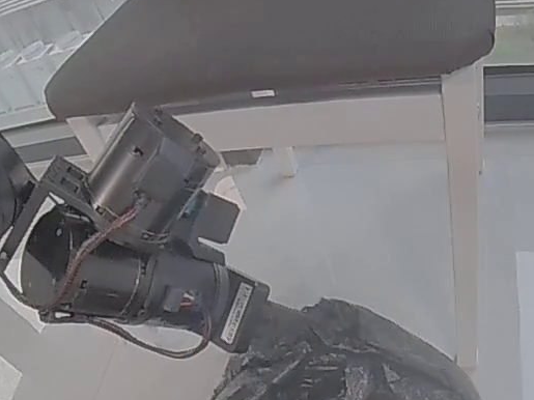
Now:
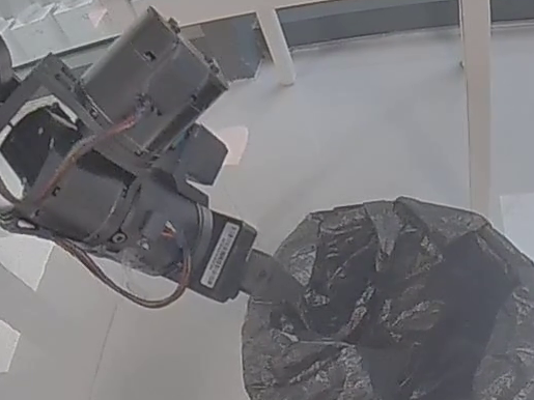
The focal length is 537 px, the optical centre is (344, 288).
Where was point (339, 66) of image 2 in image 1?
[339, 162]
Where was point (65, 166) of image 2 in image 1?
moved
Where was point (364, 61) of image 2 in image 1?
[368, 156]
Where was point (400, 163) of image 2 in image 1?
[392, 278]
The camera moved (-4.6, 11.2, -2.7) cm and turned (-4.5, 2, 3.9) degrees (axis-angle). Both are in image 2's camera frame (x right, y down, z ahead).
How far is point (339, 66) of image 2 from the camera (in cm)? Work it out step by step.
Same point in image 1: (339, 162)
Lens distortion: too large to triangulate
Depth by eye ≈ 96.8 cm
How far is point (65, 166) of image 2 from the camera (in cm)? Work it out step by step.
Same point in image 1: it moved, so can't triangulate
Depth by eye ≈ 23.9 cm
